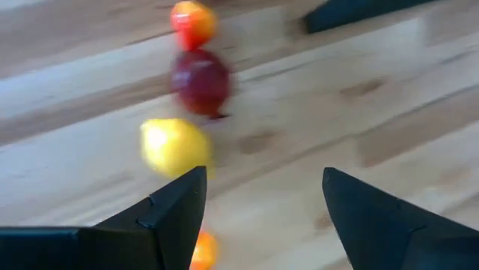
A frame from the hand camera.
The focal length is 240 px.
If the screen darkens row by row starting at the top, which of the yellow lemon or the orange-red fruit at 193,21 goes dark first? Return JSON. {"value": "the orange-red fruit"}
Is the gripper's left side, from the camera's view, the side facing the yellow lemon? Return JSON. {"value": "yes"}
Is the gripper's left side, from the camera's view, the side facing the yellow lemon? Return JSON. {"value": "yes"}
